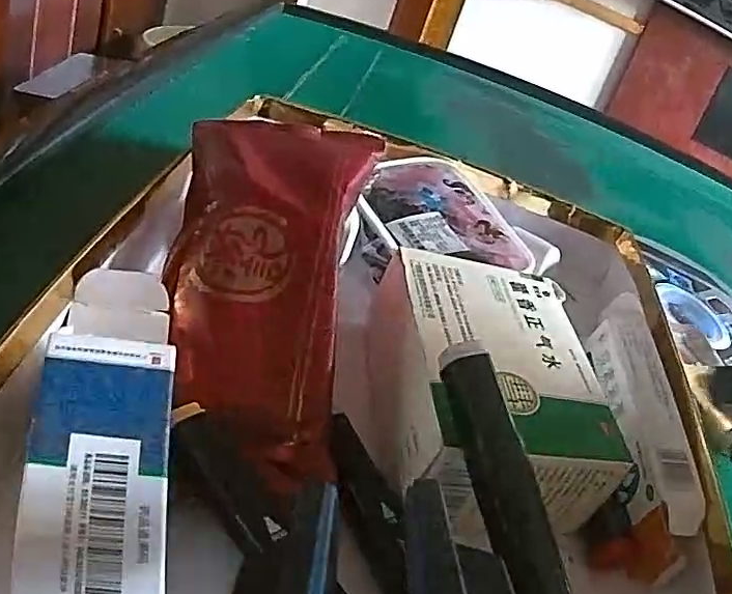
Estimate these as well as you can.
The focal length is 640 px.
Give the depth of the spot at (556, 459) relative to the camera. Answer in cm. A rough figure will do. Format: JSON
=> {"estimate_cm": 18}
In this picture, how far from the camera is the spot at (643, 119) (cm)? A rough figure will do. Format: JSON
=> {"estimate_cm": 168}
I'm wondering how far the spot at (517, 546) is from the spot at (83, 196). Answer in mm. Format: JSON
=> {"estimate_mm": 250}
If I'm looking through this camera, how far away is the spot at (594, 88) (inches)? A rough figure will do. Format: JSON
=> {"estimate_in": 65}
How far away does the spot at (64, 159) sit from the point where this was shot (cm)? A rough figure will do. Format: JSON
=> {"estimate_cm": 30}
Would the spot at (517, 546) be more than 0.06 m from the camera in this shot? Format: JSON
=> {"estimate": true}
